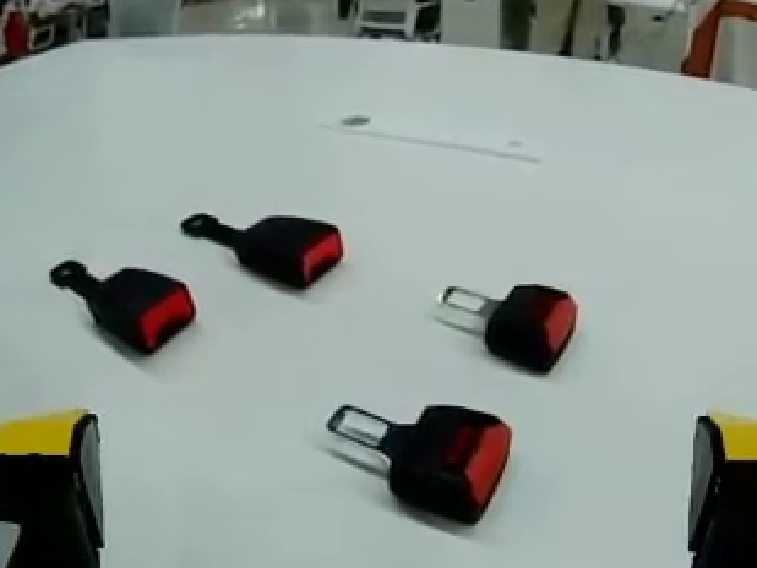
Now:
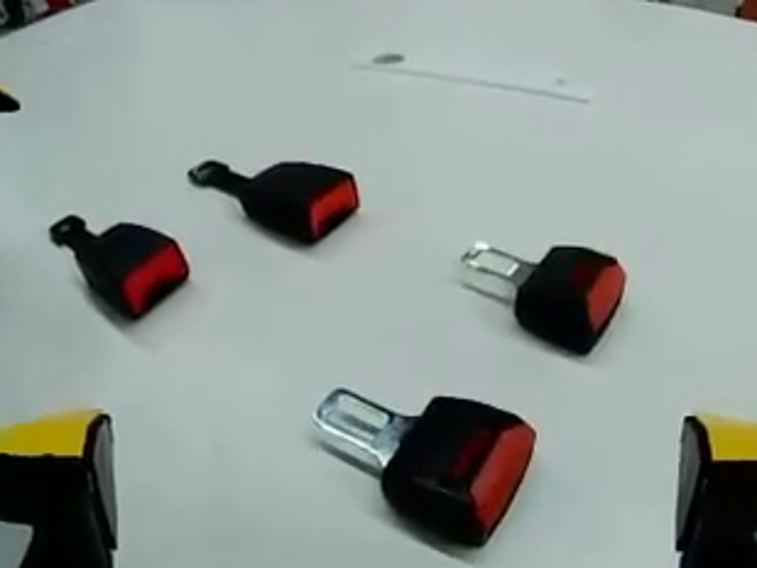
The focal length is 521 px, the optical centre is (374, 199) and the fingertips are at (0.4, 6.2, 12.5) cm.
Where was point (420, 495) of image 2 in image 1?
[422, 482]
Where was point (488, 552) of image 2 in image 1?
[481, 527]
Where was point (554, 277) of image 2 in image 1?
[517, 311]
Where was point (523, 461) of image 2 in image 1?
[503, 454]
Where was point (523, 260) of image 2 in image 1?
[489, 298]
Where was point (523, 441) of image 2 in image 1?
[502, 438]
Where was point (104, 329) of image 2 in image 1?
[117, 362]
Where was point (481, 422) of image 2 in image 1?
[467, 422]
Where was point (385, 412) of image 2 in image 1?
[385, 423]
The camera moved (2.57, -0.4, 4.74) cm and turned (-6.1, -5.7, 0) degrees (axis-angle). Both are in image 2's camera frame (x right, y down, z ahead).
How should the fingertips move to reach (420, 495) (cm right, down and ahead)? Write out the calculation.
Same point in image 1: (422, 482)
Lens distortion: significant, but it mostly cancels in the depth
Without the rotation = (422, 482) rotated by (6.1, 5.7, 0) degrees = (471, 417)
Disparity in y = 417 - 495 = -78 px
Pixels from centre = 417 - 199 = 218 px
Depth = (focal length * move down - pixels from centre * move ahead) / disparity = (521 * (-0.4) - 218 * 4.74) / (-78) = (-208.4 - 1033.32) / (-78) = -1241.72 / (-78) = 15.9 cm
Right of the camera: about 1.6 cm
Down from the camera: about 10.3 cm
From the fingertips = (right, down, depth) - fingertips = (1.6, 10.3, 15.9) - (0.4, 6.2, 12.5) = (1.2, 4.1, 3.4) cm
Between the fingers? no
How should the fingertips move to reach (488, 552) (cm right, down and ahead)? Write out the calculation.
Same point in image 1: (481, 527)
Lens distortion: significant, but it mostly cancels in the depth
Without the rotation = (481, 527) rotated by (6.1, 5.7, 0) degrees = (528, 461)
Disparity in y = 461 - 552 = -91 px
Pixels from centre = 461 - 199 = 262 px
Depth = (focal length * move down - pixels from centre * move ahead) / disparity = (521 * (-0.4) - 262 * 4.74) / (-91) = (-208.4 - 1241.88) / (-91) = -1450.28 / (-91) = 15.9 cm
Right of the camera: about 4.3 cm
Down from the camera: about 13.3 cm
From the fingertips = (right, down, depth) - fingertips = (4.3, 13.3, 15.9) - (0.4, 6.2, 12.5) = (3.9, 7.1, 3.4) cm
Between the fingers? no
